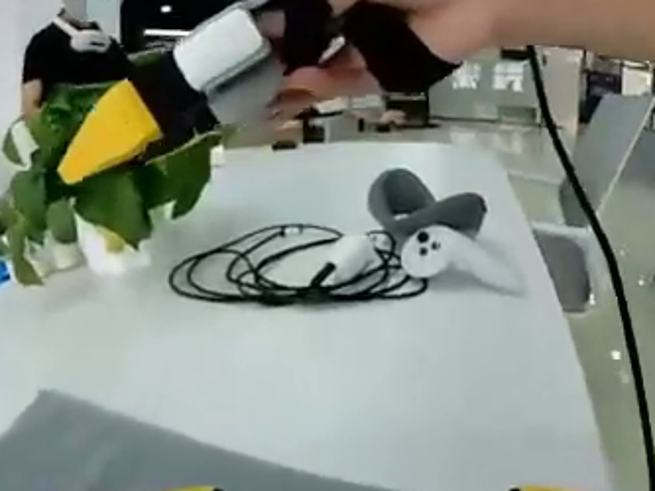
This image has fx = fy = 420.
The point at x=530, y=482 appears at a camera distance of twenty centimetres.
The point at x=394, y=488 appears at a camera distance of twenty-one centimetres.
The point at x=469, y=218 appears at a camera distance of forty-six centimetres.
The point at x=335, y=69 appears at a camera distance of nineteen centimetres.
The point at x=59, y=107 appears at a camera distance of forty-two centimetres.
